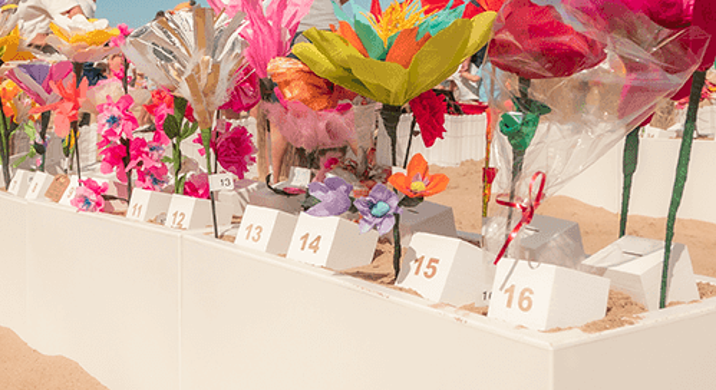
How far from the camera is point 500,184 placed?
145cm

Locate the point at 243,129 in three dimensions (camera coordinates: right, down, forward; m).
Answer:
(-0.32, -0.18, 2.30)

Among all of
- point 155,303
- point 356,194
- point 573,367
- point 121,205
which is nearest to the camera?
point 573,367

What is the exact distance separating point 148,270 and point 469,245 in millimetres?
922

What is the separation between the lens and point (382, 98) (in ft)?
4.82

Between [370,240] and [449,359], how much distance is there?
0.45m

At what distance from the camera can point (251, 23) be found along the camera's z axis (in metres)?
1.71

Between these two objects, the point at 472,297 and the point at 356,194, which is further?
the point at 356,194

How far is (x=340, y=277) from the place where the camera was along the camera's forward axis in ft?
4.98

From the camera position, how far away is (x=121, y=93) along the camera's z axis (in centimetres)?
254

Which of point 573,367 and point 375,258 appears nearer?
point 573,367

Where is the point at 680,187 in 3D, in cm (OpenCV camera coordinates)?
(54, -1, 146)

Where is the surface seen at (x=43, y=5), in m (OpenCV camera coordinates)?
(-1.32, -0.80, 3.36)

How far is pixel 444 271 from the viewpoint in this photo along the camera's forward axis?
4.58 ft

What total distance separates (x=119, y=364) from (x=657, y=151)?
4.22 m

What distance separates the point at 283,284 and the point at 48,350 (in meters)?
1.22

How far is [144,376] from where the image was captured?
2061 millimetres

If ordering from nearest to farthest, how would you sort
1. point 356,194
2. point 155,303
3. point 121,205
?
1. point 356,194
2. point 155,303
3. point 121,205

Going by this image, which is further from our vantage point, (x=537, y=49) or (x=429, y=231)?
(x=429, y=231)

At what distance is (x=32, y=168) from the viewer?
328 centimetres

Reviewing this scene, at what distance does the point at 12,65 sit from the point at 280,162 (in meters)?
1.33

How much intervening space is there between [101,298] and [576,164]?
139 centimetres

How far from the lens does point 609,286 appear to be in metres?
1.34
